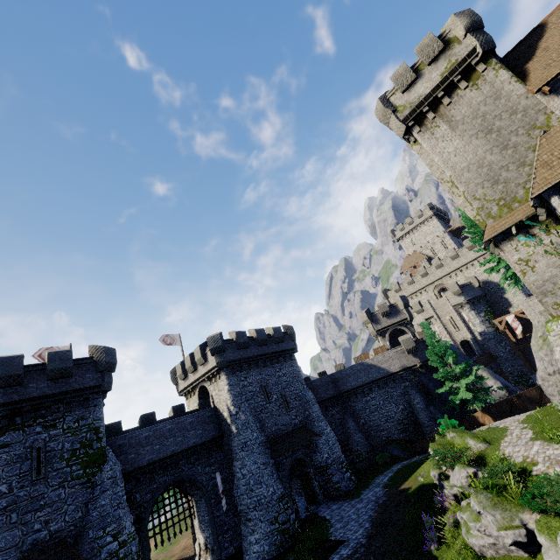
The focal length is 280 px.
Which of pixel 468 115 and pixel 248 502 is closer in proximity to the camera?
pixel 468 115

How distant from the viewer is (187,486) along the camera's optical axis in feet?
81.4

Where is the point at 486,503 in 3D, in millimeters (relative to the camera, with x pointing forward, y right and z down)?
(10992, 8090, 8777)

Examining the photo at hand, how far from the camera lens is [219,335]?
27391 millimetres

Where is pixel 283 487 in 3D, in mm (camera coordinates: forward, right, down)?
(24344, 266, 18068)

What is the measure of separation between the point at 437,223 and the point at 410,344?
42267mm

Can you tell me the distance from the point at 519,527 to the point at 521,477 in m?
3.55

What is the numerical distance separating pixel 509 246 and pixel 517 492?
42.9ft

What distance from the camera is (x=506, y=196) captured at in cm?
1744

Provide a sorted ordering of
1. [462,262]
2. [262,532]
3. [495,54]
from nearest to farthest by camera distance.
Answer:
[495,54]
[262,532]
[462,262]

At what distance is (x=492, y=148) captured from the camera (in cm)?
1805

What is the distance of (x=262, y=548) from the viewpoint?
2066cm

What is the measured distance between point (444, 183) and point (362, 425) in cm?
2831

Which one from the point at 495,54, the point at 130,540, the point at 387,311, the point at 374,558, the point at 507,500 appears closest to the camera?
the point at 507,500

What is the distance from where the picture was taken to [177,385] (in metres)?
33.1

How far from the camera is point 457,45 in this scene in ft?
63.0

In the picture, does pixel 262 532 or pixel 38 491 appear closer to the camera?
pixel 38 491

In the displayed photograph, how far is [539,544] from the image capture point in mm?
9828

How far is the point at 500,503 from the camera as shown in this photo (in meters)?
10.8

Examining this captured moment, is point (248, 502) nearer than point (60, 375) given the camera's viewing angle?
No

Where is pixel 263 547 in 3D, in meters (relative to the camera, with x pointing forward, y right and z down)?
(20.62, -1.19, 19.69)

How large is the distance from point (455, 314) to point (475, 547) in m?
41.6

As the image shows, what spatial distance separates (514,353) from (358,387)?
2688 cm
